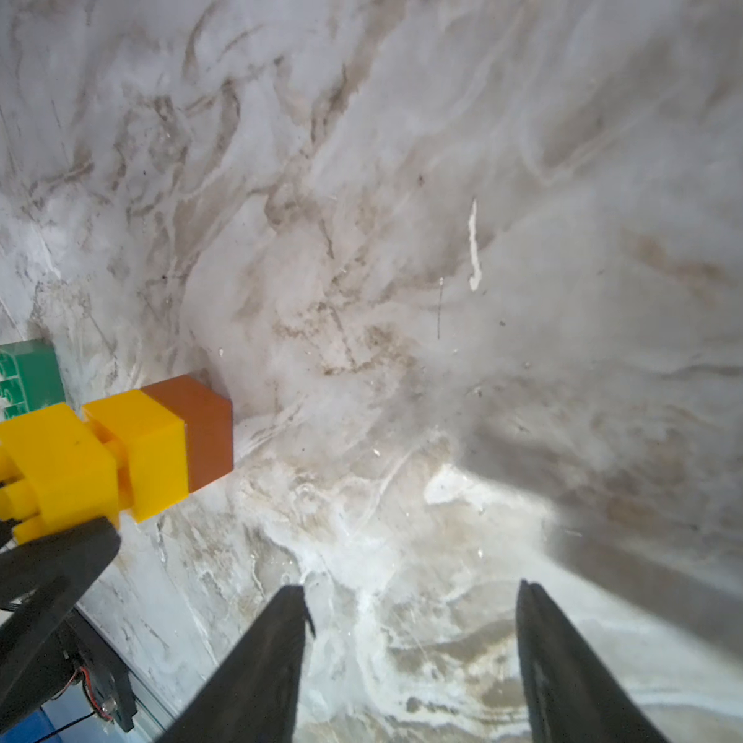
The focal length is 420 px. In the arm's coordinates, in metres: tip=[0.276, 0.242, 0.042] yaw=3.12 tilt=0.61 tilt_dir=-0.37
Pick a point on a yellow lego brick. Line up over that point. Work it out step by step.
Yellow lego brick: pixel (139, 429)
Where the gripper would land: (470, 538)
Gap right in the image ≈ -0.106 m
Gap up in the image ≈ 0.019 m
Image right, in the arm's axes = (cos(yaw), sin(yaw)) = (cos(3.12), sin(3.12)) = (-1.000, 0.022)
Image up, in the arm's axes = (-sin(yaw), cos(yaw)) = (-0.022, -1.000)
Move = gap right × image right + gap up × image up = -0.106 × (-1.000, 0.022) + 0.019 × (-0.022, -1.000) = (0.106, -0.021) m
Target = tip + move = (0.276, 0.242) + (0.106, -0.021) = (0.382, 0.221) m
Length of the move = √(0.106² + (-0.021)²) = 0.108 m
Lined up before moving (within 0.02 m)? 0.108 ≥ 0.02, so no
